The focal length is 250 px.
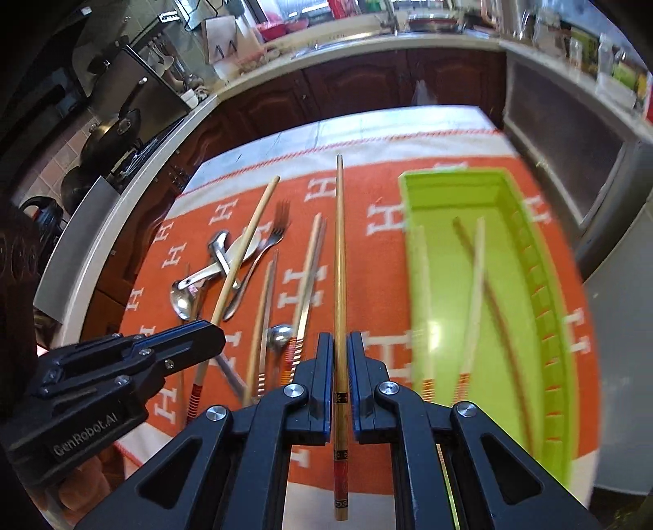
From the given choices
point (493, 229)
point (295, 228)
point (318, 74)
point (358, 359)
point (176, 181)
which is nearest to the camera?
point (358, 359)

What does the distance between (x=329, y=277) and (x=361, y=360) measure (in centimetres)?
15.7

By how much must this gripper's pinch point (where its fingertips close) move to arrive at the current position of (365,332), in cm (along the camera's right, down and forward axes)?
(2.3, 0.9, 8.2)

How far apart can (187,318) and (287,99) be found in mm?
860

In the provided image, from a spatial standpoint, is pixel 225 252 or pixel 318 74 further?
pixel 318 74

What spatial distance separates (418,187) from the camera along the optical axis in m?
0.237

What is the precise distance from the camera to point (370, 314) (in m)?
0.218

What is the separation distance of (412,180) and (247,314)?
22.1 cm

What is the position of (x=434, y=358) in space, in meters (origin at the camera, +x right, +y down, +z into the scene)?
(0.077, 0.063, 0.182)

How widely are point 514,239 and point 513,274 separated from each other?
3.8cm

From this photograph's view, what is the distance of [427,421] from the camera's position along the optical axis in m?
0.062

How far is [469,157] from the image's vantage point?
283 mm

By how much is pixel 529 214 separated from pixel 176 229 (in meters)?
0.530

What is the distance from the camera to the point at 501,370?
0.159 meters

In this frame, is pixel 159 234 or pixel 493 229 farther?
pixel 159 234

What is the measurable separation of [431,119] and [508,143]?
14.6 centimetres

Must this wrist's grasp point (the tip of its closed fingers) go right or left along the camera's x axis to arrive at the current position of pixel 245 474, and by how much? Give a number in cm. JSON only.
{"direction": "left", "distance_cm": 2.3}

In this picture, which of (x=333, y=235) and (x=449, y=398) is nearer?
(x=449, y=398)

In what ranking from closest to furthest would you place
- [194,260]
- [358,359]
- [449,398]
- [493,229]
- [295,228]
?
[358,359] → [449,398] → [493,229] → [295,228] → [194,260]

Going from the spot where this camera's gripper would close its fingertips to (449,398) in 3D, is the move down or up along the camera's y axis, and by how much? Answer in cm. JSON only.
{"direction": "down", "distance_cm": 5.5}

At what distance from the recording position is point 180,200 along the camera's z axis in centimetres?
45.6

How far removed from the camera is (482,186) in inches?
8.66

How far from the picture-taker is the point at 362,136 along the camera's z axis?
1.218 feet

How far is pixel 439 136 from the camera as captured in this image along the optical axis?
0.322 meters

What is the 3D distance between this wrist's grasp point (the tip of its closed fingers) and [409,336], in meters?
0.091

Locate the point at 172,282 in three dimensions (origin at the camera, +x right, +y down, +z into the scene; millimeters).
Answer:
(-252, 5, 324)

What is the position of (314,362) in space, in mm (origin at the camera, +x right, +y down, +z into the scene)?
(-9, 33, 96)
